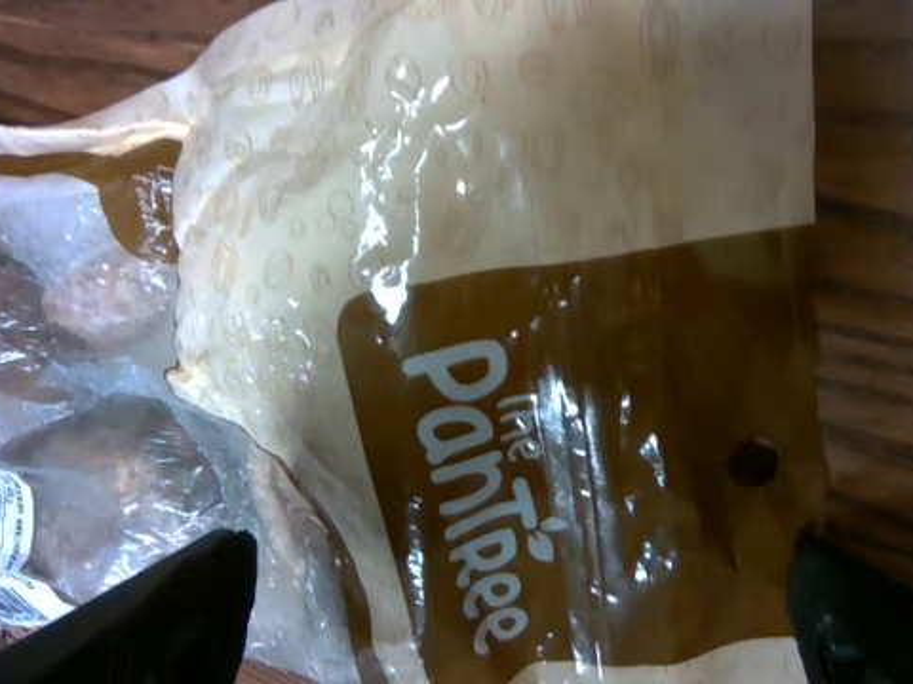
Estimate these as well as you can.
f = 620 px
Question: After mirroring the image top-to-bottom, is the barcode seen at (12, 607) on the left or right side?
Answer: left

Question: Would shoving the barcode seen at (12, 607) leftward bring it closer to the middle of the picture?
Answer: no

